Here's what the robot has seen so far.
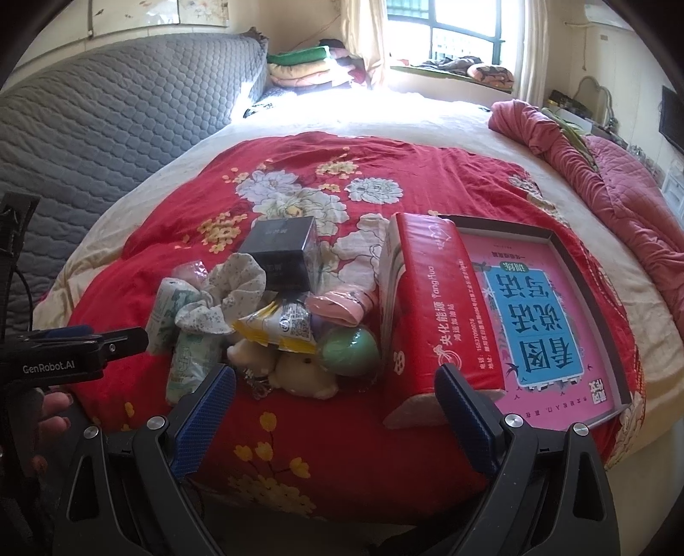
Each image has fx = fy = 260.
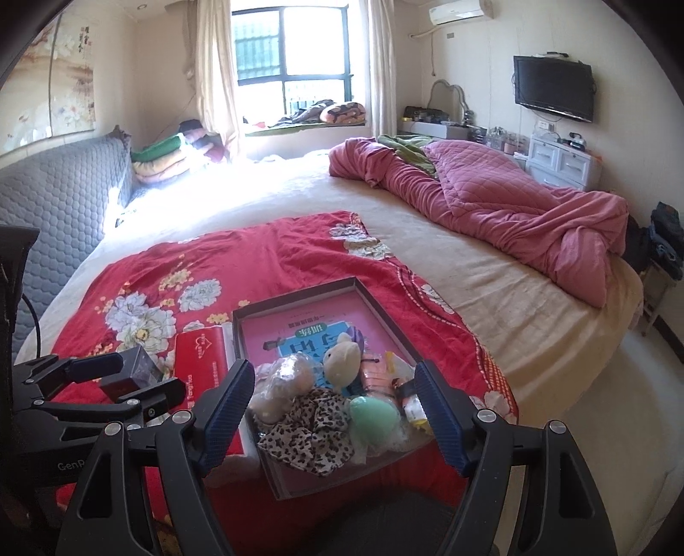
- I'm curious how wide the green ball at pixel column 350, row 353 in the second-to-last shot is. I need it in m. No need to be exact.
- ~0.05 metres.
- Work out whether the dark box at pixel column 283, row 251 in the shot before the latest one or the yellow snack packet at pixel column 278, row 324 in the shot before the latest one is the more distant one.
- The dark box.
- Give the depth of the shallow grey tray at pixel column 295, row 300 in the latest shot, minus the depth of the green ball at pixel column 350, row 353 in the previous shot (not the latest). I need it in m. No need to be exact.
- 0.25 metres.
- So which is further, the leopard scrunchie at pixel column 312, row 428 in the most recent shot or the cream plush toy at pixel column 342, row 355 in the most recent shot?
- The cream plush toy.
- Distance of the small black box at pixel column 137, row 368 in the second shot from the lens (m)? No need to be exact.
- ~0.29 metres.
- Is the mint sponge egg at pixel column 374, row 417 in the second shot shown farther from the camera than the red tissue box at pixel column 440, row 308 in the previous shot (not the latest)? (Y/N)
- Y.
